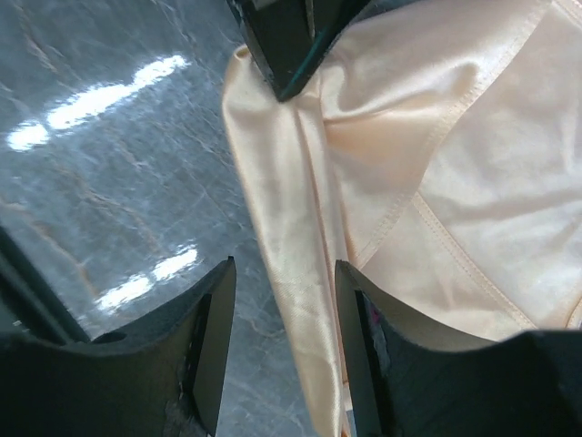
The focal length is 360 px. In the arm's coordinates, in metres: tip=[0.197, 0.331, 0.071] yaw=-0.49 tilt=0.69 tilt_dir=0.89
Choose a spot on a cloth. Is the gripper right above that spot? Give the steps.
Cloth: at (423, 163)
Where the gripper would land: (273, 244)
Error right in the image ≈ 0.088 m
Error up in the image ≈ 0.041 m
Image right, in the arm's axes = (cos(yaw), sin(yaw)) = (cos(-0.49), sin(-0.49)) = (0.882, -0.471)
Image up, in the arm's axes = (-sin(yaw), cos(yaw)) = (0.471, 0.882)
Move = error right × image right + error up × image up = 0.088 × (0.882, -0.471) + 0.041 × (0.471, 0.882) = (0.097, -0.005) m
Goal = tip + move = (0.197, 0.331) + (0.097, -0.005) = (0.294, 0.326) m
Distance to move = √(0.097² + (-0.005)²) = 0.097 m
Lined up (within 0.02 m)? 0.097 ≥ 0.02, so no
